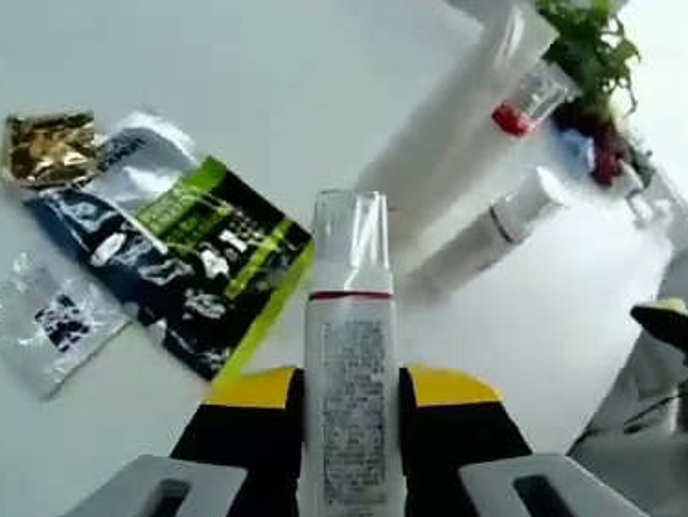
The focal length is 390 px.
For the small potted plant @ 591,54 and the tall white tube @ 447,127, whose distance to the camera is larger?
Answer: the small potted plant
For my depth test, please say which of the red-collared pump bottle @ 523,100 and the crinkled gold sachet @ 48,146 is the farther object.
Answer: the red-collared pump bottle
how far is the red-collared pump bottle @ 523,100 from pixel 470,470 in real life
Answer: 8.8 inches
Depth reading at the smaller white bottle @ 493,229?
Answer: 9.1 inches
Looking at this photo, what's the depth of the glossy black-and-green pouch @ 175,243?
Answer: 7.8 inches
